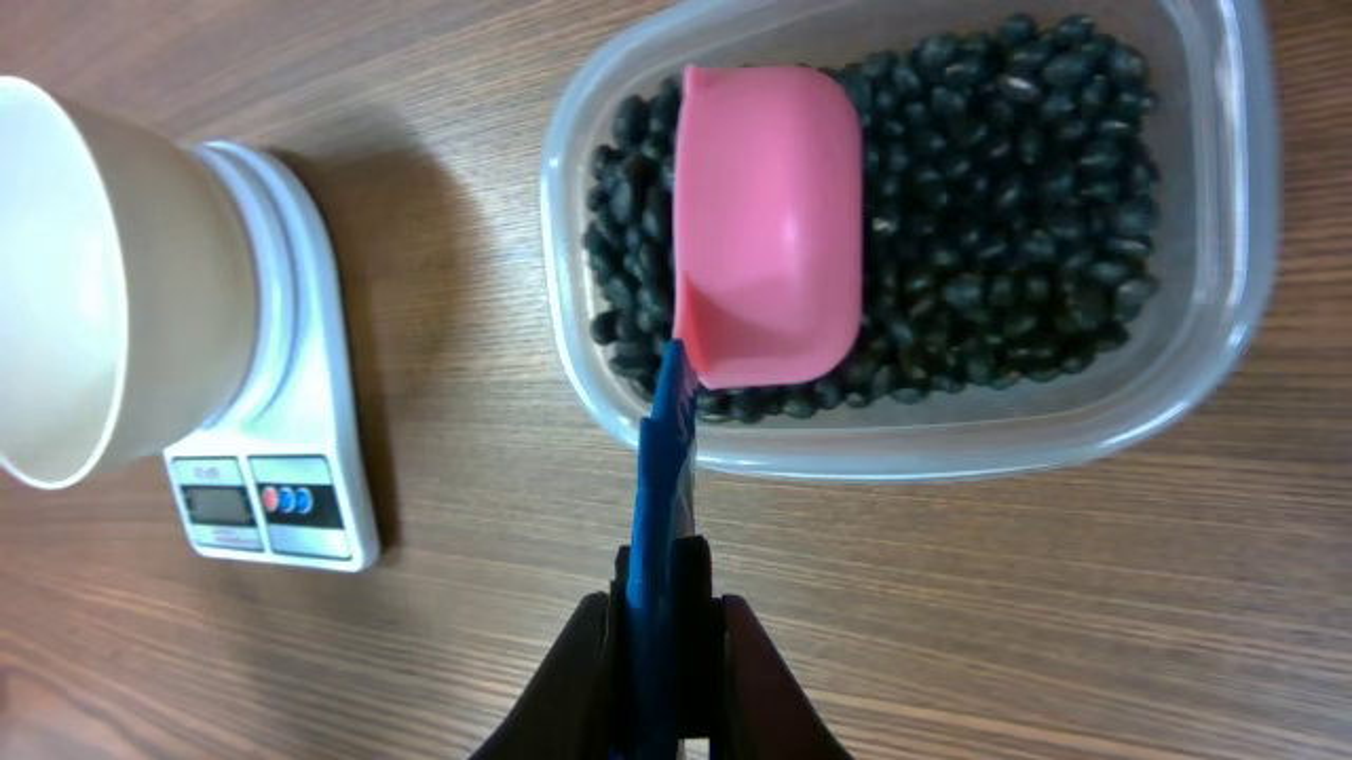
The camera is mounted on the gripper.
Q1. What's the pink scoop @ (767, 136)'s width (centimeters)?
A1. Just about 3.9 cm.

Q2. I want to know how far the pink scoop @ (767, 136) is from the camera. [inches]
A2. Estimated at 5.4 in.

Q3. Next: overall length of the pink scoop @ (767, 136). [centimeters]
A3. Roughly 6.6 cm.

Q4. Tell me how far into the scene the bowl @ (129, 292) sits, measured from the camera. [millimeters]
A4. It's 243 mm away.

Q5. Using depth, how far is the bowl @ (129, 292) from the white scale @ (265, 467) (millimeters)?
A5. Around 132 mm.

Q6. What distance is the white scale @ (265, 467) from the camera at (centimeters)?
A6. Depth: 34.9 cm.

